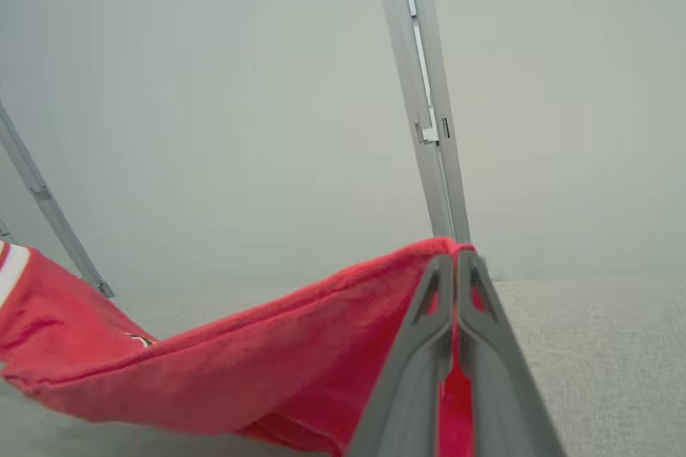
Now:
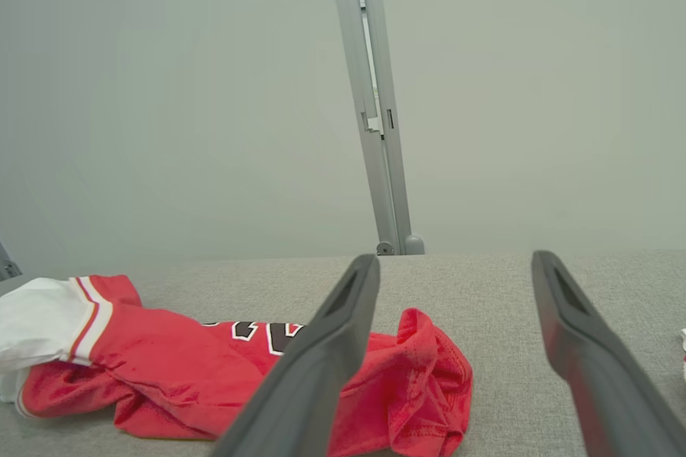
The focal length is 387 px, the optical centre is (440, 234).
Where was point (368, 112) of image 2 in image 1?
[423, 122]
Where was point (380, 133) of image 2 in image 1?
[436, 143]
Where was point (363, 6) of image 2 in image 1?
[414, 14]
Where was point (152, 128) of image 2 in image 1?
[214, 152]
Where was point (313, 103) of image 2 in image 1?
[364, 117]
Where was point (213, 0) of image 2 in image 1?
[263, 21]
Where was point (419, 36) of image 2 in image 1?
[474, 36]
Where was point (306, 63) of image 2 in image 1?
[355, 77]
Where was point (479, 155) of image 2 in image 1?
[546, 163]
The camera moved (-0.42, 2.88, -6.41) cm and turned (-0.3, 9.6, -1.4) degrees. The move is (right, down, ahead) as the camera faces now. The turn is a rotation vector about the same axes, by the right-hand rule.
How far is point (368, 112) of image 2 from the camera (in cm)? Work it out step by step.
In image 1: (423, 122)
Lens distortion: small
Corrected for the turn = (423, 122) rotated by (0.3, -9.6, 1.4) degrees = (360, 116)
Shift in x = 360 - 368 = -8 px, too small to triangulate
Estimated depth ≈ 71.5 cm
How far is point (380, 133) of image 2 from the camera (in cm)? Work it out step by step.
In image 1: (436, 143)
Lens distortion: small
Corrected for the turn = (436, 143) rotated by (0.3, -9.6, 1.4) degrees = (373, 139)
Shift in x = 373 - 380 = -7 px, too small to triangulate
Estimated depth ≈ 73.5 cm
